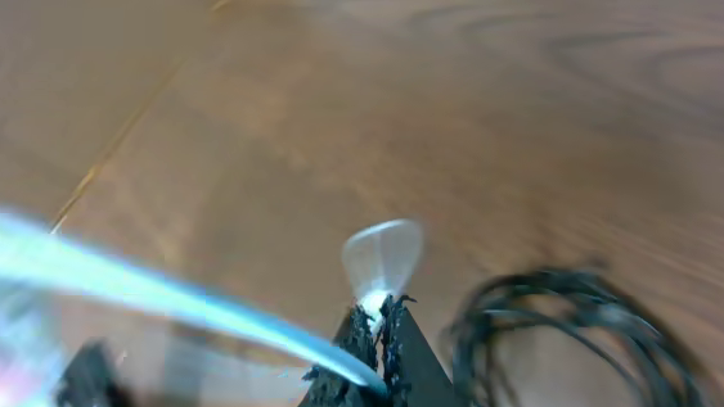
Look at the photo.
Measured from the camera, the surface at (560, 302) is 13.4 in away.
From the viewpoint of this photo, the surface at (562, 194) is 14.7 in away.
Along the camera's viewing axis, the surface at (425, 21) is 21.7 in out.
